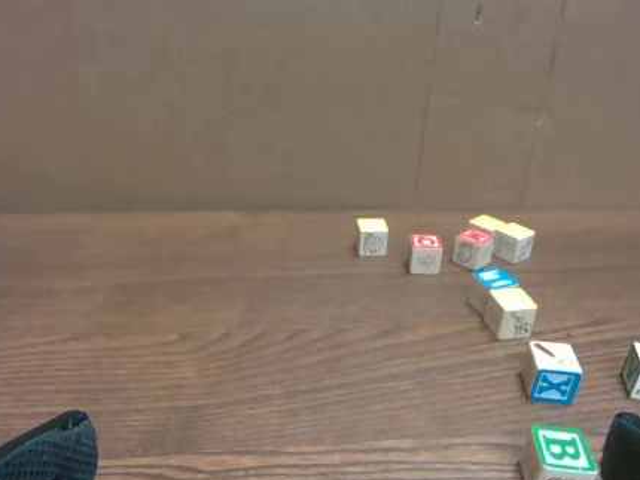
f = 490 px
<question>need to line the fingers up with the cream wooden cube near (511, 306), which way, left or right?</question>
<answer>Right, no doubt.</answer>
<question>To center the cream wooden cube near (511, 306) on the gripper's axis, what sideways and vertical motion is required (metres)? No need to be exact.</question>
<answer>You'd move 0.13 metres to the right and 0.13 metres down.</answer>
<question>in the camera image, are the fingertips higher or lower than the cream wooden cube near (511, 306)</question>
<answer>In the camera image, the fingertips appear lower than the cream wooden cube near (511, 306).</answer>
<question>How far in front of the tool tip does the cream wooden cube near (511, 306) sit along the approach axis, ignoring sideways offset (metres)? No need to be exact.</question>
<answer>Something like 0.26 metres.</answer>
